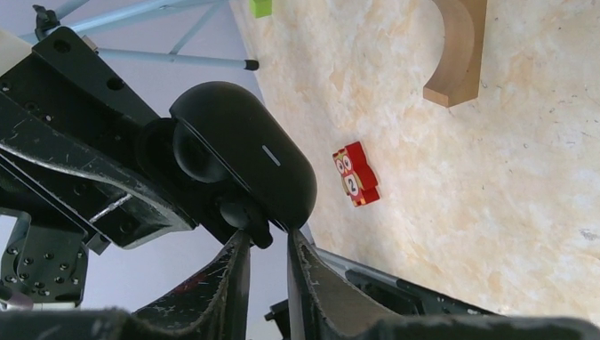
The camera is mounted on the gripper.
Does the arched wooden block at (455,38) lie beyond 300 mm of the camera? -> No
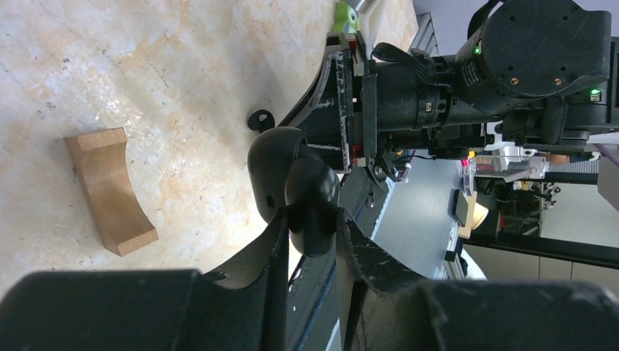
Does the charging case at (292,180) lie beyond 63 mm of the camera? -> Yes
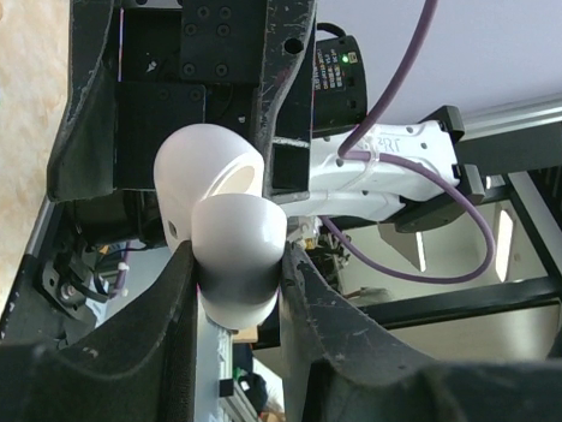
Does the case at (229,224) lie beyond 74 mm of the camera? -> Yes
